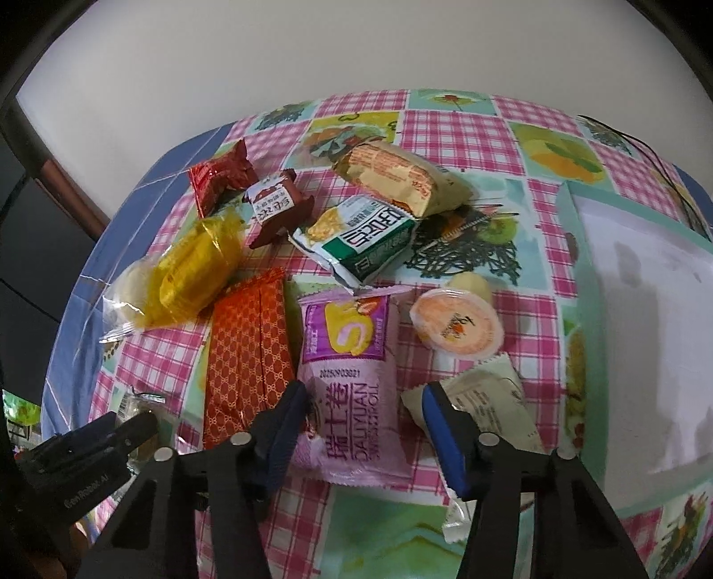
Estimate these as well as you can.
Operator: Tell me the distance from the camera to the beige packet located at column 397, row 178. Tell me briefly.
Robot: Maybe 171mm.
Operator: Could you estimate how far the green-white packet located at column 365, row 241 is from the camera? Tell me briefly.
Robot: Around 154mm.
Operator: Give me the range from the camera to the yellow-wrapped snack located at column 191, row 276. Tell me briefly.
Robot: Depth: 160mm.
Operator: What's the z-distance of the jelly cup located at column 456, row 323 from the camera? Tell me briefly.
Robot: Roughly 127mm from the viewpoint.
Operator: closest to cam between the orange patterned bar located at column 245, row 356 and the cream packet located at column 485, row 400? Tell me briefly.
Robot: Pretty sure it's the cream packet.
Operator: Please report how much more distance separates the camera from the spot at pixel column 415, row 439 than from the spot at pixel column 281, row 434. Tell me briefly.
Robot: Looks like 48mm.
